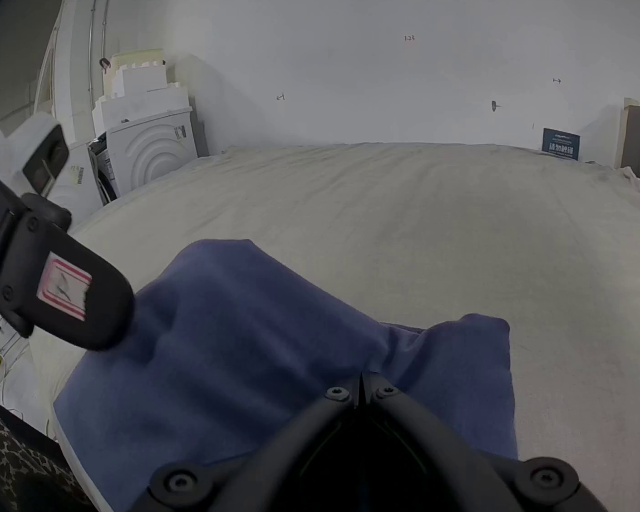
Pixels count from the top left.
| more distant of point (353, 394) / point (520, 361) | Point (520, 361). |
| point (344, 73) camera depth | 95 cm. |
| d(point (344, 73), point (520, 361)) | 120 cm. |
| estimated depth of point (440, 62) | 75 cm. |
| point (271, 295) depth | 13 cm. |
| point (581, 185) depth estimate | 32 cm. |
